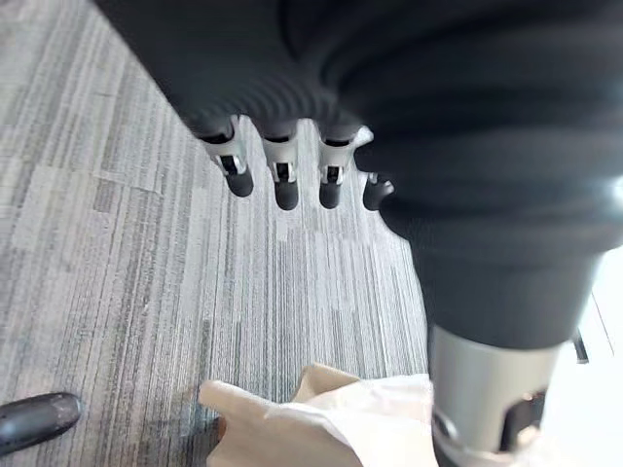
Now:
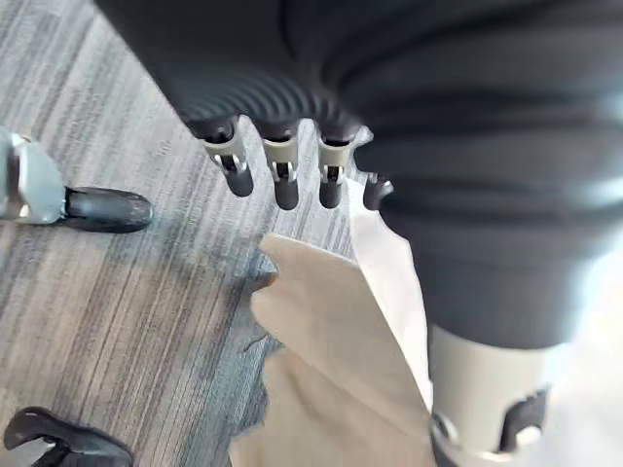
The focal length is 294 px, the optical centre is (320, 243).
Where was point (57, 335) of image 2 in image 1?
out of view
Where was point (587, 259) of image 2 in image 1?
on the gripper
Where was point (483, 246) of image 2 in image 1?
on the gripper
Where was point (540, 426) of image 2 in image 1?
on the gripper
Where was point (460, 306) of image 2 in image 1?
on the gripper
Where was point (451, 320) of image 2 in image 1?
on the gripper
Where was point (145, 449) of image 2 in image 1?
out of view
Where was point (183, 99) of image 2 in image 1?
on the gripper
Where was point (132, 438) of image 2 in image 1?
out of view
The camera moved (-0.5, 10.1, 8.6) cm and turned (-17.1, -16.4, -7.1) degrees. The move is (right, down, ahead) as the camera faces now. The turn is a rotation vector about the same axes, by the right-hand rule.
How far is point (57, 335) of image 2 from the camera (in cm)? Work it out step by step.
In image 1: out of view, so can't triangulate
Estimated depth ≈ 51.2 cm
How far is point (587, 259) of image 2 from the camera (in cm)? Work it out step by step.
In image 1: it moves with the camera, so can't triangulate
Estimated depth ≈ 5.6 cm
